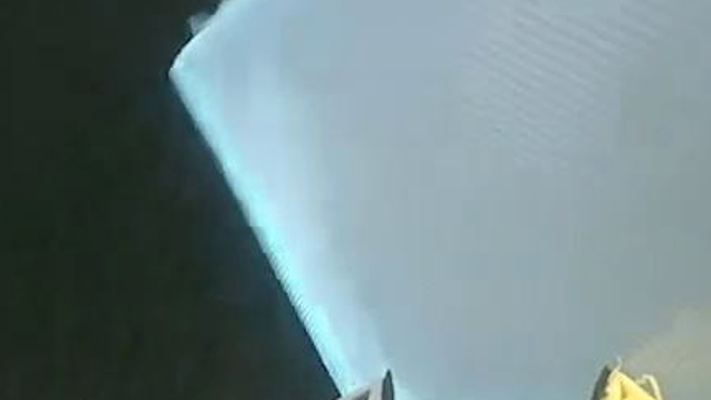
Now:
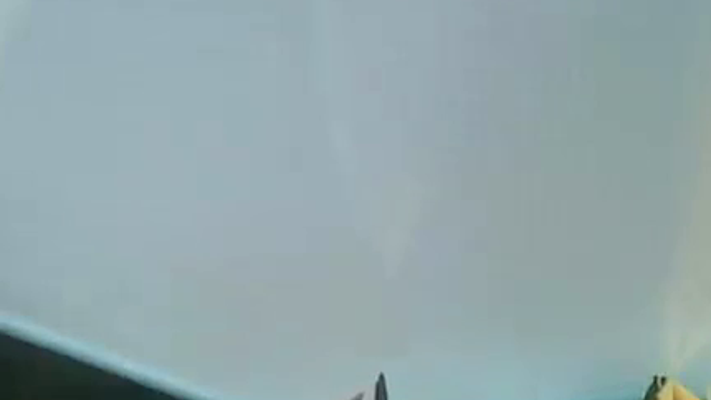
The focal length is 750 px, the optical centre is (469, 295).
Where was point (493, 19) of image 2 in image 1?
out of view
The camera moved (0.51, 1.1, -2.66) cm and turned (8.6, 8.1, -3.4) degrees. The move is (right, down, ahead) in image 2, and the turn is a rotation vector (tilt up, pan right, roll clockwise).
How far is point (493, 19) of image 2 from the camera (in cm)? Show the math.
Match in image 1: out of view, so can't triangulate
Depth ≈ 15.4 cm
